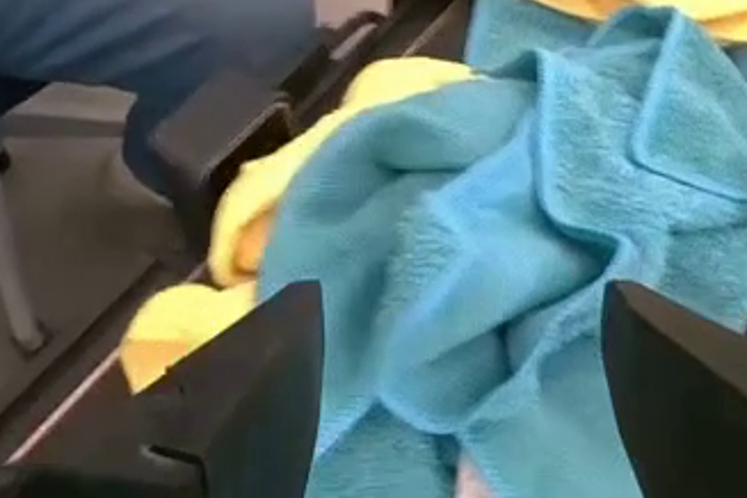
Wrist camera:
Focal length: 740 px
[request] The crumpled teal towel at (579, 206) sideways from the fingers: how far? Use mm.
[reply] right 44
[request] How far does the TCP still need to travel forward to reach the level of the crumpled teal towel at (579, 206)? Use mm. Number only.
[reply] 113
